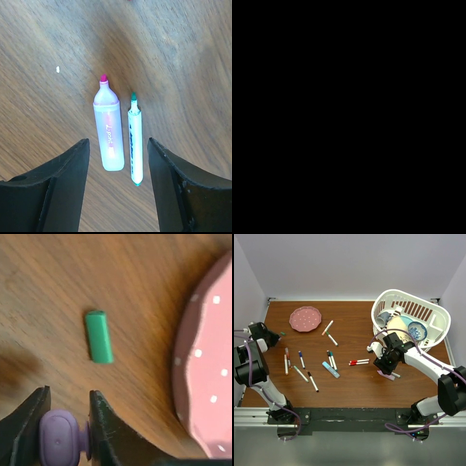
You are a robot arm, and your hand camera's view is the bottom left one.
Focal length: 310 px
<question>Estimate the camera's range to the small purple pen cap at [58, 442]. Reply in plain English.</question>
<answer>It's about 11.0 centimeters away.</answer>
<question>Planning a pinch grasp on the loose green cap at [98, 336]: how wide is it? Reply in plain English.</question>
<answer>About 1.3 centimeters across.</answer>
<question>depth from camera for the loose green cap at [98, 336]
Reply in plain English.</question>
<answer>Estimated at 17.8 centimeters.</answer>
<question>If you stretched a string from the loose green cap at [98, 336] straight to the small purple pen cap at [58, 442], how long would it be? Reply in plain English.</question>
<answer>About 8.1 centimeters.</answer>
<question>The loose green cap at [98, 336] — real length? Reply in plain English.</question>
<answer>My estimate is 3.2 centimeters.</answer>
